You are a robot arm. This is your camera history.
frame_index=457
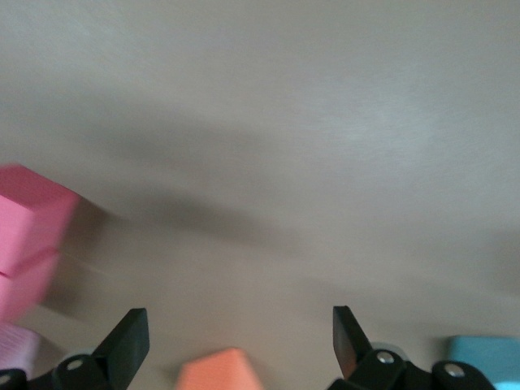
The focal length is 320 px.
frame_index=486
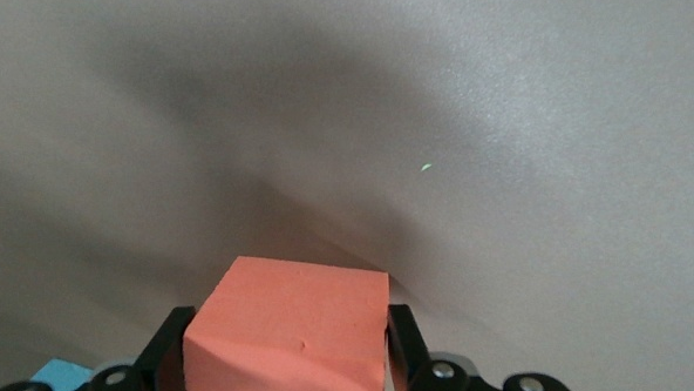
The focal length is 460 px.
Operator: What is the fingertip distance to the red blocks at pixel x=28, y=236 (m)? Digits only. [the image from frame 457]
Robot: 0.195
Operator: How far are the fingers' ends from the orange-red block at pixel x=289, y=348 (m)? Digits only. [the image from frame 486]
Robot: 0.037
